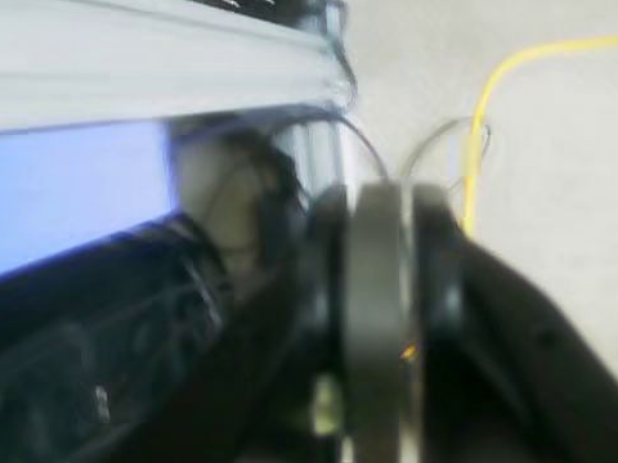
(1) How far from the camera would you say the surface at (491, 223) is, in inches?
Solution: 32.8 in
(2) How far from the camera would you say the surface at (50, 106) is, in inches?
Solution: 11.2 in
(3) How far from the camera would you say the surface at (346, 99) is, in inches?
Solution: 32.1 in
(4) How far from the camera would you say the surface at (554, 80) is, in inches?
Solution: 30.6 in
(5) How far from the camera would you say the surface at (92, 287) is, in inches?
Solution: 27.7 in
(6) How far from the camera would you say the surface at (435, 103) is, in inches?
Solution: 32.1 in
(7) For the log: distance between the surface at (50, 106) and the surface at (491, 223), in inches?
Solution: 25.0 in
